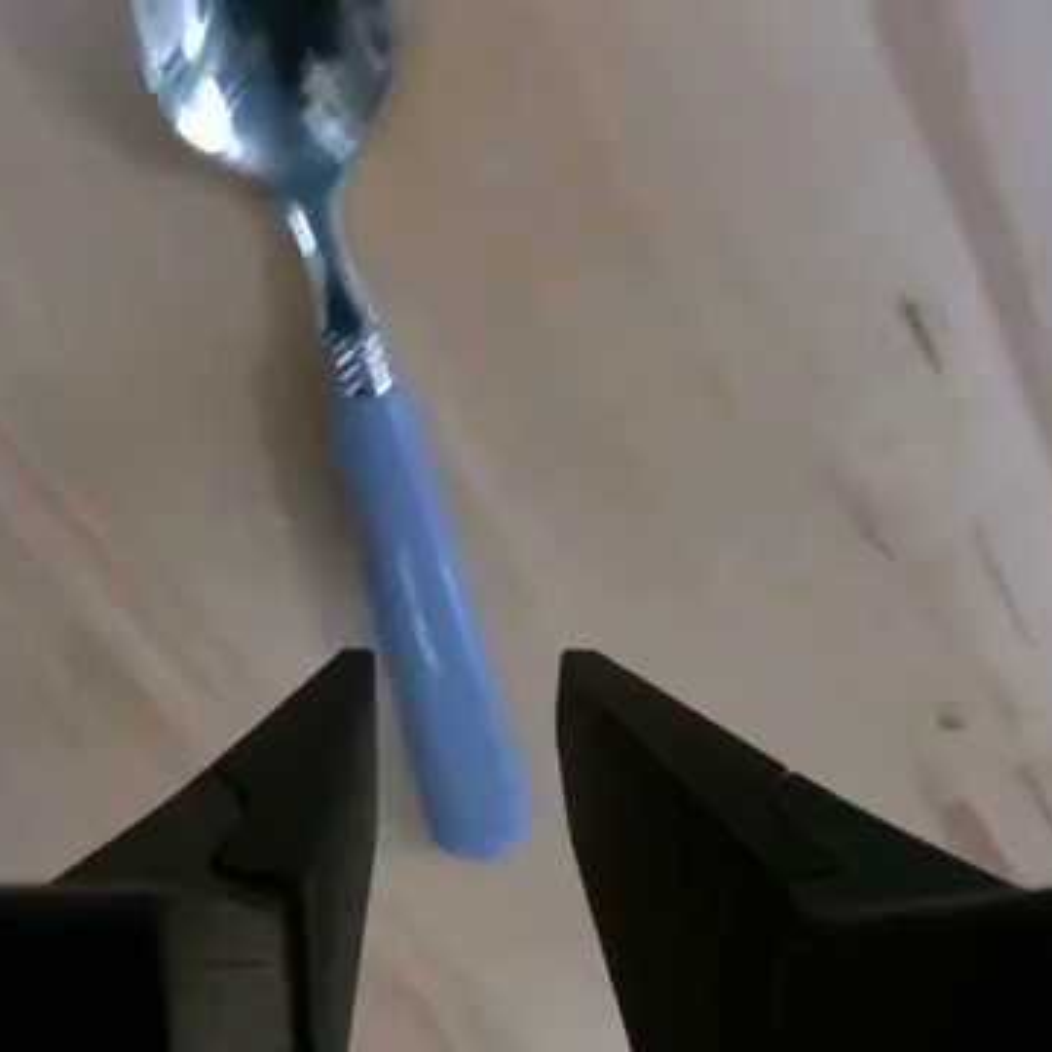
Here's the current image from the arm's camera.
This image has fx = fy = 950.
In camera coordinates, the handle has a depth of 16.4 centimetres.
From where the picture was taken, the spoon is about 12.9 centimetres away.
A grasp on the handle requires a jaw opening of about 1.6 centimetres.
